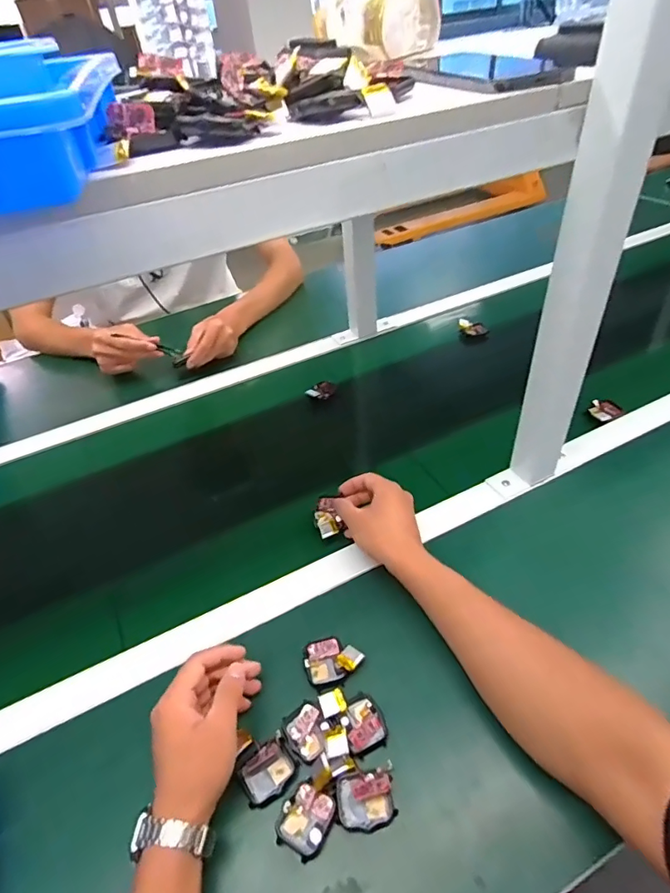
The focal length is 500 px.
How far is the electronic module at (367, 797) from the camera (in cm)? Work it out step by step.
Edges: (367, 770), (367, 833)
True size ≈ 5.0 cm
Size in pixels = 833 − 770 = 63 px
Distance = focal length × true size / size in pixels = 500 × 5.0 / 63 = 39.7 cm
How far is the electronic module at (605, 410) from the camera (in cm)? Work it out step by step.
Edges: (587, 411), (624, 411)
True size ≈ 5.4 cm
Size in pixels = 624 − 587 = 37 px
Distance = focal length × true size / size in pixels = 500 × 5.4 / 37 = 73.0 cm
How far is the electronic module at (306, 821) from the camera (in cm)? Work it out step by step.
Edges: (327, 790), (291, 849)
True size ≈ 5.5 cm
Size in pixels = √((327 − 291)² + (849 − 790)²) = 69 px
Distance = focal length × true size / size in pixels = 500 × 5.5 / 69 = 39.9 cm
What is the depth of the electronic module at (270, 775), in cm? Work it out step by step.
Edges: (243, 789), (293, 757)
True size ≈ 5.0 cm
Size in pixels = √((293 − 243)² + (789 − 757)²) = 59 px
Distance = focal length × true size / size in pixels = 500 × 5.0 / 59 = 42.4 cm
